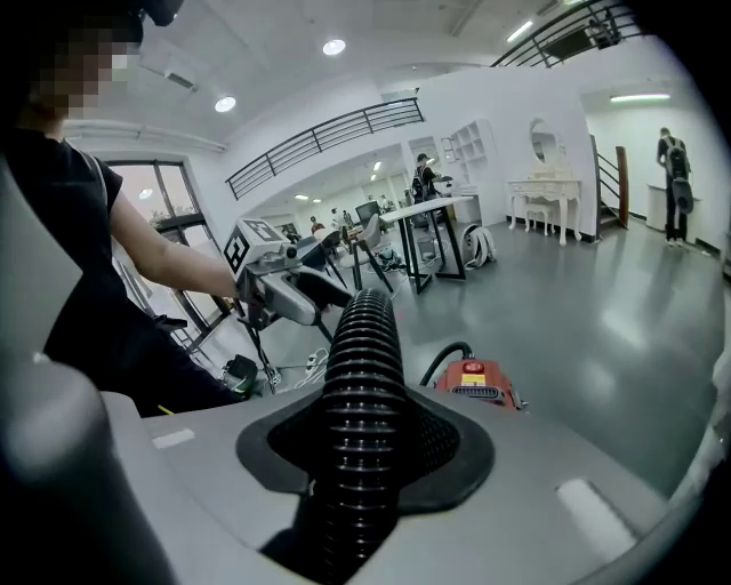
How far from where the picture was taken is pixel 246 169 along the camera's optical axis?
3696mm

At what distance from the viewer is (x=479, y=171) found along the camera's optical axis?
8.220ft

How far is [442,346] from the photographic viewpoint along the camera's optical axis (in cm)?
103.8

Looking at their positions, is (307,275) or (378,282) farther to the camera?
(378,282)

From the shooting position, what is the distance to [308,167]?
4.057 metres

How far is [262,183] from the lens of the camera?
158.85 inches

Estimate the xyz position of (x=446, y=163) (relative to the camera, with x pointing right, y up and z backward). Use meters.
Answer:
(1.899, 3.165, -3.254)

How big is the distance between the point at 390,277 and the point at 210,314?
4.406 meters

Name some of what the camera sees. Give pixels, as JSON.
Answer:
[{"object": "hose", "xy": [361, 342]}]

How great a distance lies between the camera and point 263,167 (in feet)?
12.467

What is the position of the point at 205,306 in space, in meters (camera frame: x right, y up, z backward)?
(-3.918, -0.209, -3.330)

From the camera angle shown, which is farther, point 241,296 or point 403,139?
point 403,139

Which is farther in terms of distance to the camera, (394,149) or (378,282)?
(394,149)

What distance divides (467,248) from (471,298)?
0.655 m

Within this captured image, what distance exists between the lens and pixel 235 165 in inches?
138.24

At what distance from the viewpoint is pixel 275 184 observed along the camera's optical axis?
13.610 ft

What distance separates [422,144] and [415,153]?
1.184 ft

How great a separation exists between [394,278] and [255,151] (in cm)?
533.8
